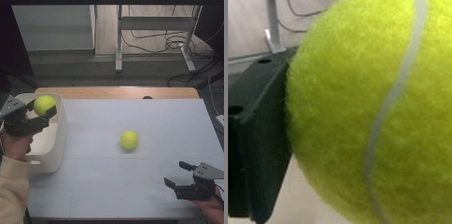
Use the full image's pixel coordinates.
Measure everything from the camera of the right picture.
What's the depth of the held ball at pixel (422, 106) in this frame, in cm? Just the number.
7.2
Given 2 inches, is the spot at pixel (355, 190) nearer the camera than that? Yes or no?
no
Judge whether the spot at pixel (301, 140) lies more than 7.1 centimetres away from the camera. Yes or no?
yes
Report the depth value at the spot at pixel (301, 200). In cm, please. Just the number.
30.4
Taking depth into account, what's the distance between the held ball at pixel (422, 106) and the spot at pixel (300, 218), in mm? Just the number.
260
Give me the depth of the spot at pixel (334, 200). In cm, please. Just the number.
9.1
